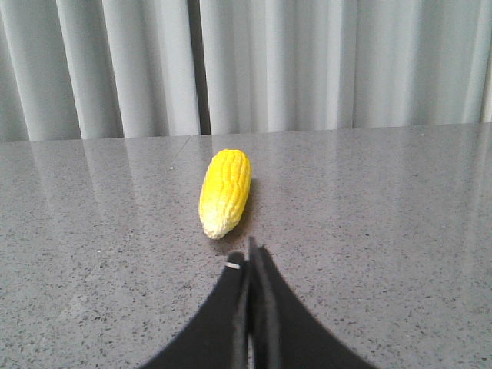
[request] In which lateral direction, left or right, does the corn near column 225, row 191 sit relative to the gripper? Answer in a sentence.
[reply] The corn near column 225, row 191 is positioned to the gripper's left.
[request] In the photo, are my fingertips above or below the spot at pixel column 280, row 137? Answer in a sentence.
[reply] The fingertips appear below the spot at pixel column 280, row 137 in the photo.
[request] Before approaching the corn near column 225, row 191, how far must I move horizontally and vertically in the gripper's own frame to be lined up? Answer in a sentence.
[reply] It's 2.2 cm left and 6.9 cm down in the gripper's frame.
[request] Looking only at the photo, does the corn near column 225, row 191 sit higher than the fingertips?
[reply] Yes.
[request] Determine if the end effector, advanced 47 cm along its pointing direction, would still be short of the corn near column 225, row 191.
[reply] no
